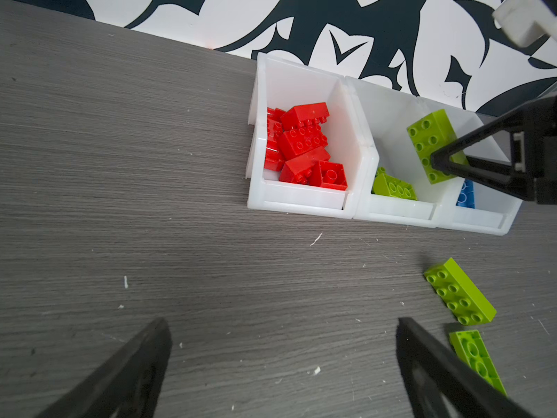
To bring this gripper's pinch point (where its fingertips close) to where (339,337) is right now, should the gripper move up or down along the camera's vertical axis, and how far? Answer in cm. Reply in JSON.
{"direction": "down", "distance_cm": 6.6}

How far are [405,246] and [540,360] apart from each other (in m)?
0.185

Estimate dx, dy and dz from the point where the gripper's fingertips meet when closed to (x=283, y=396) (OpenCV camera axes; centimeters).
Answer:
(0.4, 9.3, 9.6)

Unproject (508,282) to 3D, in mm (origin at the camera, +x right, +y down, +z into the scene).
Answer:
(313, 94, 319)

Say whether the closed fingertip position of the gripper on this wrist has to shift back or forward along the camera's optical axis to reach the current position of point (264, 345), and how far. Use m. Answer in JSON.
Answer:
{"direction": "forward", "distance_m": 0.110}

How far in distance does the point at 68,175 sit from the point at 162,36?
317mm

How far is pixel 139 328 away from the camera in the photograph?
0.188m

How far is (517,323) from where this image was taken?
29.0 centimetres

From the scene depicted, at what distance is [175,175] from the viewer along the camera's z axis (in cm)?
26.2

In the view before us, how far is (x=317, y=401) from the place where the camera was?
197 millimetres

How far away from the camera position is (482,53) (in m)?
0.506

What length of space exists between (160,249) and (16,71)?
277 mm

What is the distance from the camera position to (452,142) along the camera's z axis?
212 millimetres

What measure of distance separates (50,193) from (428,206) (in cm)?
39.9

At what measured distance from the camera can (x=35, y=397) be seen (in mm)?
157

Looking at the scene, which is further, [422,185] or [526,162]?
[422,185]

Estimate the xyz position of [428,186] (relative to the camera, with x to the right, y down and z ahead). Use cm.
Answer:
(19.4, -2.8, 30.1)

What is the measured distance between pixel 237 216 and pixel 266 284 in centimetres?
7.4

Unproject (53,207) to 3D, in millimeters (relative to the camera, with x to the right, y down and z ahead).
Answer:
(-203, -1, 213)

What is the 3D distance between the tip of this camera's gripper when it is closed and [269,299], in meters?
0.133

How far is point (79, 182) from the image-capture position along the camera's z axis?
0.229 metres

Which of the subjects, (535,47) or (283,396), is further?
(535,47)

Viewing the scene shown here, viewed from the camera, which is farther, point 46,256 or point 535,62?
point 535,62

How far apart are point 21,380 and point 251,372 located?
15.2 centimetres

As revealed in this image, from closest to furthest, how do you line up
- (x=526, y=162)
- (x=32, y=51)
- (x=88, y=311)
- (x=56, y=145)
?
(x=526, y=162), (x=88, y=311), (x=56, y=145), (x=32, y=51)

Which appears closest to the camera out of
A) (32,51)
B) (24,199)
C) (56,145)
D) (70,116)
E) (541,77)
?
(24,199)

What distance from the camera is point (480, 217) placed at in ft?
1.004
